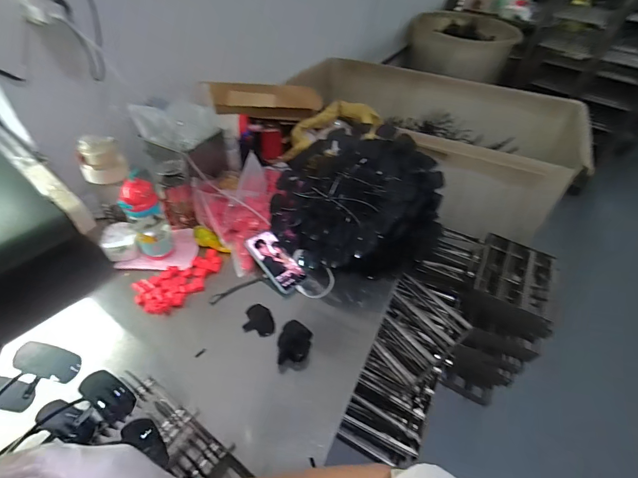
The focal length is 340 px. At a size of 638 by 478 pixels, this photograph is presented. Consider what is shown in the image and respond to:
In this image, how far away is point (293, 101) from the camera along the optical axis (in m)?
1.074

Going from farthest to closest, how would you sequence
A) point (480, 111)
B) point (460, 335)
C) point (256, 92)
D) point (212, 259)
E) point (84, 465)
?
point (480, 111) → point (256, 92) → point (460, 335) → point (212, 259) → point (84, 465)

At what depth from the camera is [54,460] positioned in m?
0.244

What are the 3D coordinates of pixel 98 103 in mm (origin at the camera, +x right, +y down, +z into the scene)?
(-604, -371, 935)

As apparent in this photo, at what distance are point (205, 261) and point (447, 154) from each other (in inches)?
38.46

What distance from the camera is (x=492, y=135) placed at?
1.548 m

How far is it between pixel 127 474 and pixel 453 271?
1168 mm

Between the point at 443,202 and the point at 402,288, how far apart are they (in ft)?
1.757

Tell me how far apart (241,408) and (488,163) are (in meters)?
1.365

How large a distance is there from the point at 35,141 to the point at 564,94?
279.1 cm

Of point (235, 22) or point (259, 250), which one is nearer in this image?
point (259, 250)

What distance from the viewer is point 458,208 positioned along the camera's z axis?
4.406ft

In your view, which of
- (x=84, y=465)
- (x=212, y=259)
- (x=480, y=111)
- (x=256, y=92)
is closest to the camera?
(x=84, y=465)

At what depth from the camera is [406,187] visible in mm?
743

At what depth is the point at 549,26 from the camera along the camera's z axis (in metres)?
2.133

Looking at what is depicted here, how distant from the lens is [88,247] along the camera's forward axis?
30.84 inches

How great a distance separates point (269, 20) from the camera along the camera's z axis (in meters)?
1.619

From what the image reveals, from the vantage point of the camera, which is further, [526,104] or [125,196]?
[526,104]

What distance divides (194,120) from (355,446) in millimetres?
1255

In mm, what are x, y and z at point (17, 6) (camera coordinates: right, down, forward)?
(-619, -478, 702)

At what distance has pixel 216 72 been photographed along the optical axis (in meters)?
1.620

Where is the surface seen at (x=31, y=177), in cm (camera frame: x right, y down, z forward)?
(-66.2, -14.2, 78.5)

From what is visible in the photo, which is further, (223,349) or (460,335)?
(223,349)
